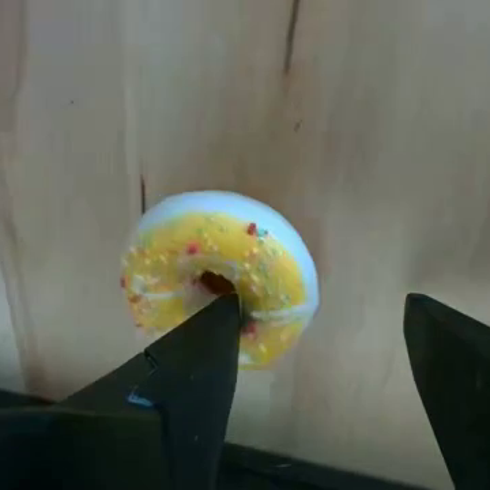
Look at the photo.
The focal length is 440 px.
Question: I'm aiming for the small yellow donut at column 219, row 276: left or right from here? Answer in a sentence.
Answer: Relative to my fingers, the small yellow donut at column 219, row 276 is on my left.

